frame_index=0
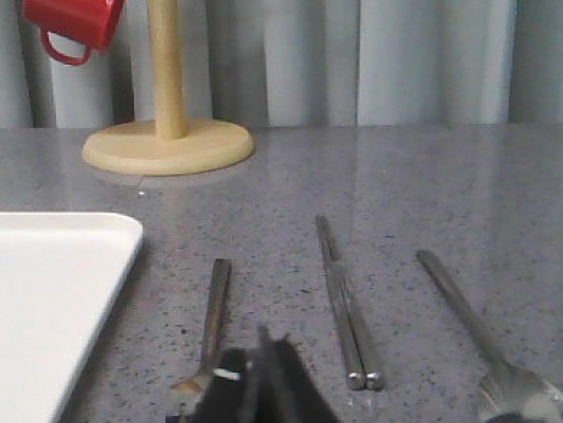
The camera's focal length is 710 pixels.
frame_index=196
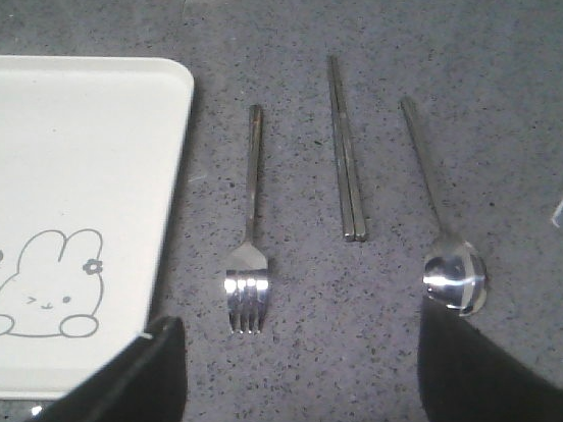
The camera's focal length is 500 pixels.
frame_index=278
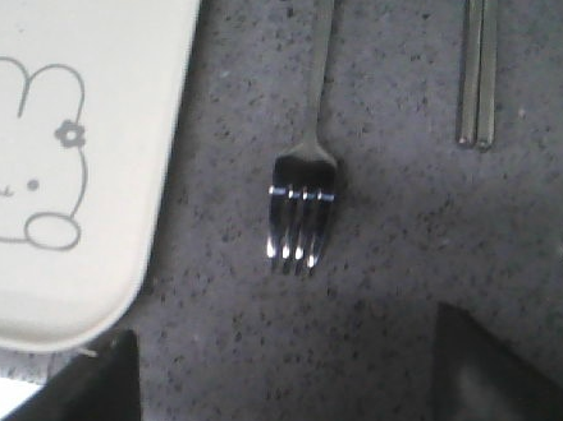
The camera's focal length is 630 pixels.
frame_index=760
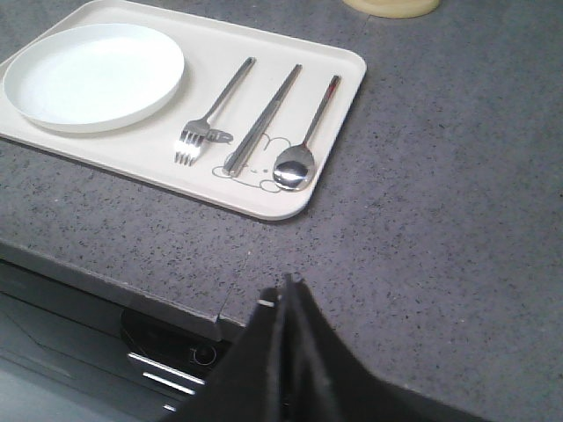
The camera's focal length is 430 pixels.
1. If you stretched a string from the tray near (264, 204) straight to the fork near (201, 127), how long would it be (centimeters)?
11
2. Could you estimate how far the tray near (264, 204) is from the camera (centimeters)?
38
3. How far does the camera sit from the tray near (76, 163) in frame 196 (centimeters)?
35
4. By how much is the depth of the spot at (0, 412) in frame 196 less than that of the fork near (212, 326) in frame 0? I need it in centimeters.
8
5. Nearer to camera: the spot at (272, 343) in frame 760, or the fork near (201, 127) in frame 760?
spot at (272, 343) in frame 760
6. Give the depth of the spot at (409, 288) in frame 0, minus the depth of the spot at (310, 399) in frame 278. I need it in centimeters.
15
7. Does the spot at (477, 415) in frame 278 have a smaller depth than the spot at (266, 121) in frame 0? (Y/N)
Y
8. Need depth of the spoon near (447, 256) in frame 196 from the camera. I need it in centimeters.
30
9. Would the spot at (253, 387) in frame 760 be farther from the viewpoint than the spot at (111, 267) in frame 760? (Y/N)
N
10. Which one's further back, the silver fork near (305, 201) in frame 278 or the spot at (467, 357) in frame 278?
silver fork near (305, 201) in frame 278
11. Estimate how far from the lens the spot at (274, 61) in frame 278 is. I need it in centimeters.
25
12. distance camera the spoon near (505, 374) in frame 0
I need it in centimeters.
29
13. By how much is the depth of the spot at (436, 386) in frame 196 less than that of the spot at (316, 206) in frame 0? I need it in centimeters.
39
